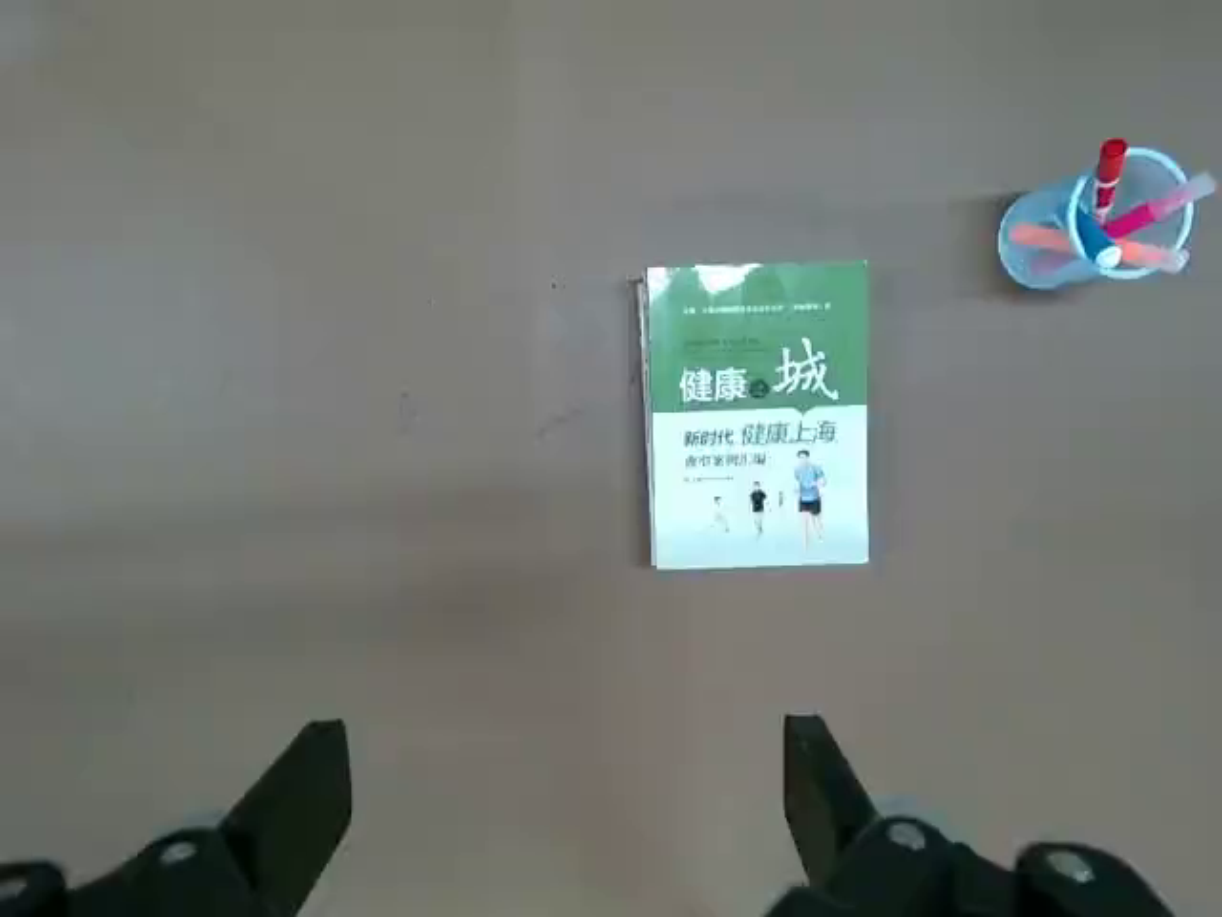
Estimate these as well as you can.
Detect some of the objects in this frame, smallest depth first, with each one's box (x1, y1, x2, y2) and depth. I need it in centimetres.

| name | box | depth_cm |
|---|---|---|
| red marker | [1094, 138, 1128, 220] | 50.6 |
| pink marker | [1104, 172, 1216, 239] | 52.5 |
| blue marker | [1075, 206, 1121, 269] | 52.9 |
| blue plastic cup | [997, 147, 1195, 290] | 54.0 |
| orange marker | [1008, 224, 1188, 273] | 57.6 |
| green and white book | [638, 262, 869, 569] | 58.5 |

